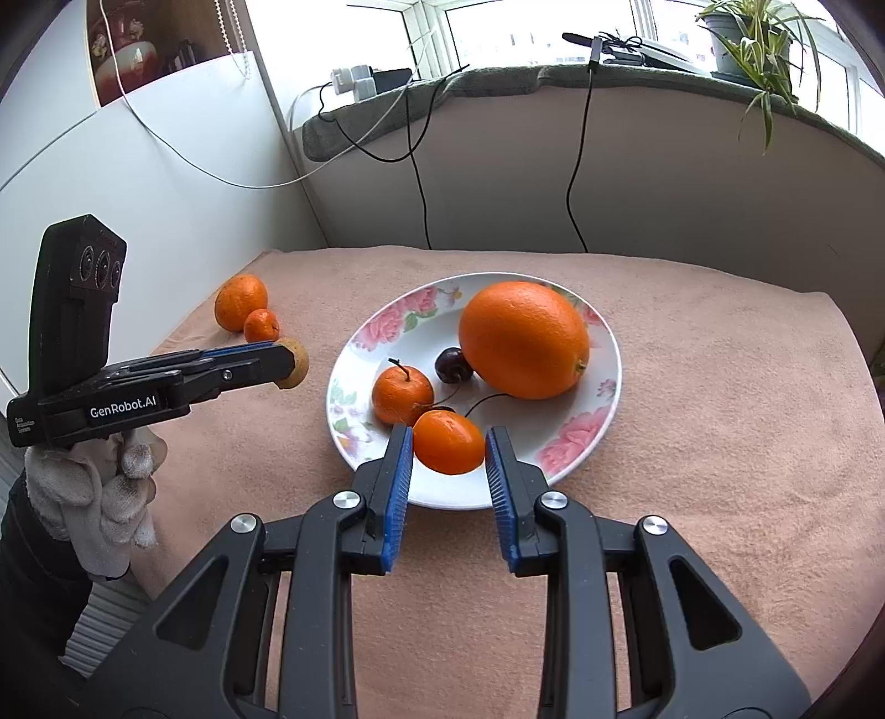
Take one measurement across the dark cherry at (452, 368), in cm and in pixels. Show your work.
Real size ≈ 2.3 cm
Endpoints: (442, 351), (461, 382)
Size in the image = √((461 − 442)² + (382 − 351)²) = 36 px
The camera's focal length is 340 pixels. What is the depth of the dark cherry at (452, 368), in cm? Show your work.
Depth = focal length × real size ÷ size in the image = 340 × 2.3 ÷ 36 = 21.7 cm
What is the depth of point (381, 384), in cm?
19.3
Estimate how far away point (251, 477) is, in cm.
20.2
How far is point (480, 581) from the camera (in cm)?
13.1
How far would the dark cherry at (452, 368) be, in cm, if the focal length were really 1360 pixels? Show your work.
Depth = focal length × real size ÷ size in the image = 1360 × 2.3 ÷ 36 = 86.9 cm
